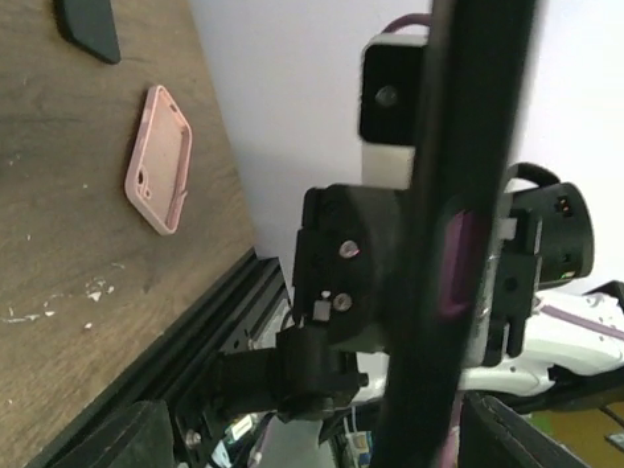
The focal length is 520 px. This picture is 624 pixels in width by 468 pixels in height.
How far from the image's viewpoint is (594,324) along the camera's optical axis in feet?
1.383

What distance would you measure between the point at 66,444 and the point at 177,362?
154 mm

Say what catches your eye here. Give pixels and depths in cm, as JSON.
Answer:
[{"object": "phone", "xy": [466, 156], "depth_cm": 7.6}, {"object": "pink case", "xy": [159, 159], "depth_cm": 51.7}]

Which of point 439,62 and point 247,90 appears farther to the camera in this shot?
point 247,90

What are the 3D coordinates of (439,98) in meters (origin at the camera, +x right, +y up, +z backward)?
(0.018, 0.020, -0.075)

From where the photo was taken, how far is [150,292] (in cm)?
46.1

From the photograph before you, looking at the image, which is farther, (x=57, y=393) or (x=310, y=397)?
(x=310, y=397)

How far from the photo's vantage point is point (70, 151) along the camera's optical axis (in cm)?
39.6

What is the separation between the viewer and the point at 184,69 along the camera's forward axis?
2.083ft

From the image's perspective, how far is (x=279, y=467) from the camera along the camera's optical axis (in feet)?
2.137

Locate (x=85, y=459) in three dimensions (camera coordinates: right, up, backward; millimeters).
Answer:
(-30, -30, -68)

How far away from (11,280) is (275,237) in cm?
51.6

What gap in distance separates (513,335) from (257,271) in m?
0.544

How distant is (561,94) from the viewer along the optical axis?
687mm

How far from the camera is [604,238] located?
729mm

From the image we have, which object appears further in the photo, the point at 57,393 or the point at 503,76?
the point at 57,393

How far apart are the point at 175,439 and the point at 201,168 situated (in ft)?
1.032

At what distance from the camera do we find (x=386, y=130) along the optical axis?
0.213m
